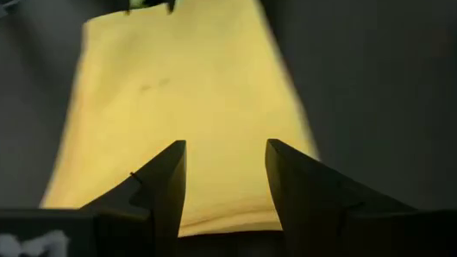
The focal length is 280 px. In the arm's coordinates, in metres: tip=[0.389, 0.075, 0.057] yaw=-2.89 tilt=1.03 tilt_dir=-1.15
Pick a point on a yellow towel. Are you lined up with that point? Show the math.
Yellow towel: pixel (183, 78)
Spot straight below the gripper: (245, 199)
Offset right in the image ≈ -0.039 m
Offset up in the image ≈ 0.095 m
Image right, in the arm's axes = (cos(yaw), sin(yaw)) = (cos(-2.89), sin(-2.89)) = (-0.969, -0.249)
Image up, in the arm's axes = (-sin(yaw), cos(yaw)) = (0.249, -0.969)
Move = offset right * image right + offset up * image up = -0.039 * (-0.969, -0.249) + 0.095 * (0.249, -0.969) = (0.061, -0.082) m
New position = tip + move = (0.389, 0.075) + (0.061, -0.082) = (0.450, -0.007) m
Length of the move = sqrt(0.061^2 + (-0.082)^2) = 0.102 m
Lined up (within 0.02 m)? 0.102 >= 0.02, so no
